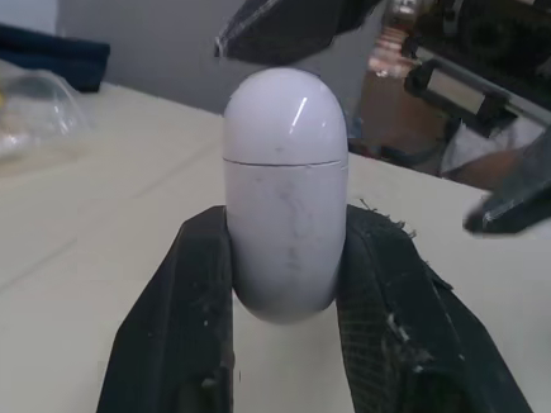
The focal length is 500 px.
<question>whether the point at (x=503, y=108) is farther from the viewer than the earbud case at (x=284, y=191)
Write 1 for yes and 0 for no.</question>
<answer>1</answer>
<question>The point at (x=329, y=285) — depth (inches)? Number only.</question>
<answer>3</answer>
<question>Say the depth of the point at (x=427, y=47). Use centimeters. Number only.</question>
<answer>17</answer>
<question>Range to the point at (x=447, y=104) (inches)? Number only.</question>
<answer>7</answer>
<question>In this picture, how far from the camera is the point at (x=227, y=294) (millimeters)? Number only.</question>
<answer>67</answer>
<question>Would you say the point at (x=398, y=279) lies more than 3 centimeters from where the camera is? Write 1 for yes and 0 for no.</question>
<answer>1</answer>
